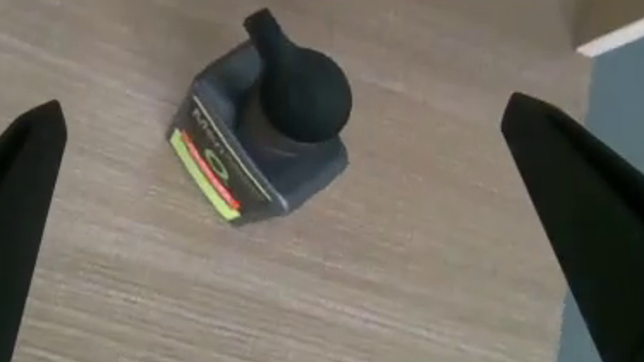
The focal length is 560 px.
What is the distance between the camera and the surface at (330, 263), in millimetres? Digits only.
325
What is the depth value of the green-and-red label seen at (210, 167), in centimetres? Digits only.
26.0
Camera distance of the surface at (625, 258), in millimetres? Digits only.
91
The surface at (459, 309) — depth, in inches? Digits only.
14.0
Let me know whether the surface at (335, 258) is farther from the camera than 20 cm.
yes
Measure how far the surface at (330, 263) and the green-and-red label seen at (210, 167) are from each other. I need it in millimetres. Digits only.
101
